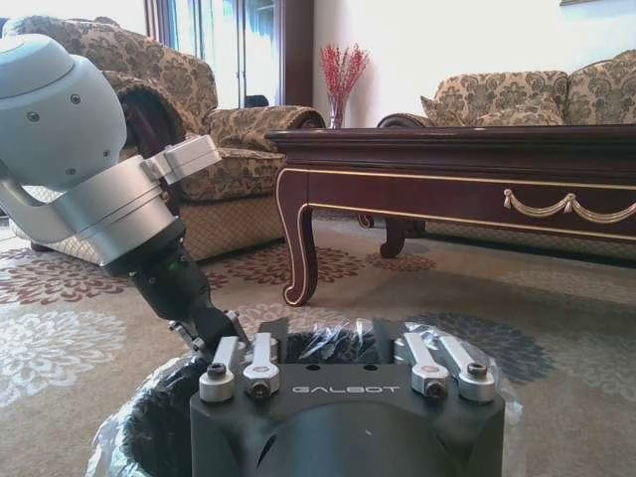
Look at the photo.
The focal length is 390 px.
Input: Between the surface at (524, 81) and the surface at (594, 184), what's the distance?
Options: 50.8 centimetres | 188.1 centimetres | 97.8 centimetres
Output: 188.1 centimetres
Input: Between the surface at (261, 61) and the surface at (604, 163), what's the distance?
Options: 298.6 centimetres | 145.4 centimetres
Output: 298.6 centimetres
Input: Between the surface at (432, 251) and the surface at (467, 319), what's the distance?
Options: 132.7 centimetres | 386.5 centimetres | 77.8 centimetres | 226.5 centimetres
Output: 77.8 centimetres
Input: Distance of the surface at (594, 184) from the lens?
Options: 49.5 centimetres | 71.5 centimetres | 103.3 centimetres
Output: 71.5 centimetres
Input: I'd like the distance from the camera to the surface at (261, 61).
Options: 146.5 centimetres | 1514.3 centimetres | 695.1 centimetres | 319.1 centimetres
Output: 319.1 centimetres
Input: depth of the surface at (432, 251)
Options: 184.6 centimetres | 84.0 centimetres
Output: 184.6 centimetres
